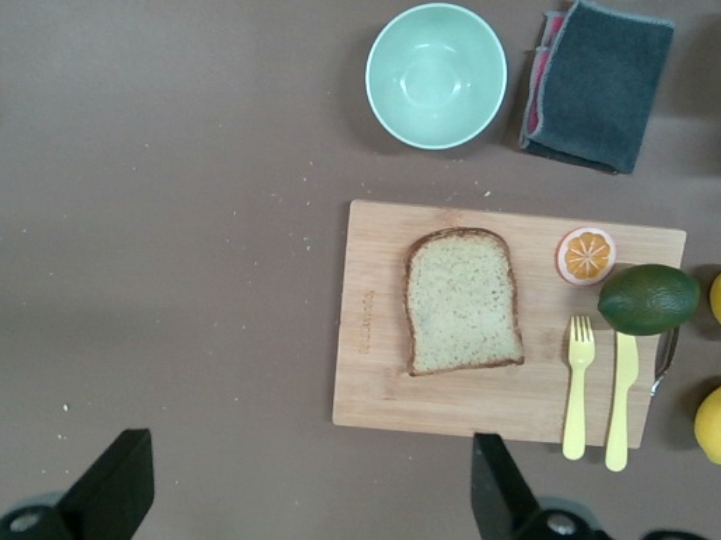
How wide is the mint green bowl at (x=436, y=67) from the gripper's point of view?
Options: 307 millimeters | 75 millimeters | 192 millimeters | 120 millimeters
120 millimeters
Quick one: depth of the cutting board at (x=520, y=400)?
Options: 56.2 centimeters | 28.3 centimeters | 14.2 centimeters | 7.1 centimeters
56.2 centimeters
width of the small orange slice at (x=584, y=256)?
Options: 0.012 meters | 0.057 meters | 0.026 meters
0.057 meters
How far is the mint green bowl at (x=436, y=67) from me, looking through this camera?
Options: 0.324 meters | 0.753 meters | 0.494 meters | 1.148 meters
0.494 meters
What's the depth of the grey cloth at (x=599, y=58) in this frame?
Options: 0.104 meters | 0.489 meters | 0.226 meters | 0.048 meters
0.489 meters
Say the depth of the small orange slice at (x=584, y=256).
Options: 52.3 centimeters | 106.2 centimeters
52.3 centimeters
